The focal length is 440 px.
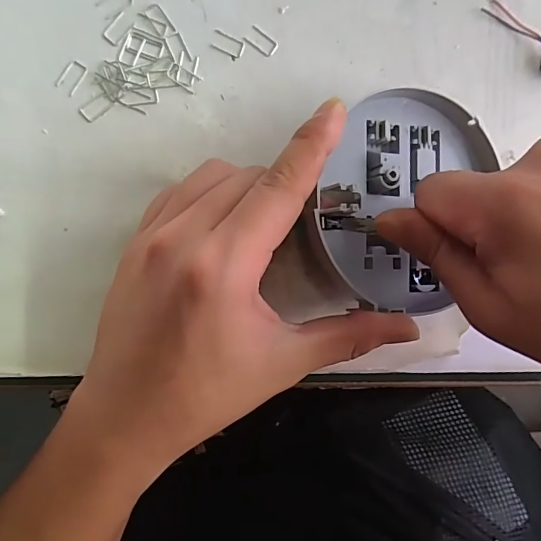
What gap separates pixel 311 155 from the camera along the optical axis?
6.89 inches

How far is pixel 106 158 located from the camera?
21.6 centimetres

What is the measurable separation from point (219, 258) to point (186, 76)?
0.115 metres

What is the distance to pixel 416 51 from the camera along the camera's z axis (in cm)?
23.6

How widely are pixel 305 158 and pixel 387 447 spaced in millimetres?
263

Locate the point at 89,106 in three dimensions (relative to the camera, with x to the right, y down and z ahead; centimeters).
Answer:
(-8.7, -7.9, 21.3)

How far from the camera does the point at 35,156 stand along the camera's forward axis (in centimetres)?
21.2

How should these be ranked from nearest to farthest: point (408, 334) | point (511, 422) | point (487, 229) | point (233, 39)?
point (487, 229) → point (408, 334) → point (233, 39) → point (511, 422)

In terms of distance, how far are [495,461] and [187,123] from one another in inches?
13.33

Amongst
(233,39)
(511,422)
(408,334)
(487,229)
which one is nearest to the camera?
(487,229)

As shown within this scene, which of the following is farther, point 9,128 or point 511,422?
point 511,422

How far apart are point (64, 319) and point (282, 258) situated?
11.1cm

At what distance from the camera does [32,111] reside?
21.0 cm

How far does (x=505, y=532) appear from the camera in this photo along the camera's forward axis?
33.5 centimetres

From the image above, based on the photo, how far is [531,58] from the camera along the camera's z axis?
24.1 cm

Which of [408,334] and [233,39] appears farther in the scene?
[233,39]

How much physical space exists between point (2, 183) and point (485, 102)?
0.826ft

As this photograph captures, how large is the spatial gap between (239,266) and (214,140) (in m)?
0.091

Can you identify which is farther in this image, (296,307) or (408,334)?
(296,307)

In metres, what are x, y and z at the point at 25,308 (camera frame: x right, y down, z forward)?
(-0.117, 0.018, 0.212)

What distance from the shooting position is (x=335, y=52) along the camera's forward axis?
23.1cm

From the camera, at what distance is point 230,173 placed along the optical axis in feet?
0.615

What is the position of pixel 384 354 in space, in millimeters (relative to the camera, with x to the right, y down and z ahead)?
(62, 45, 239)
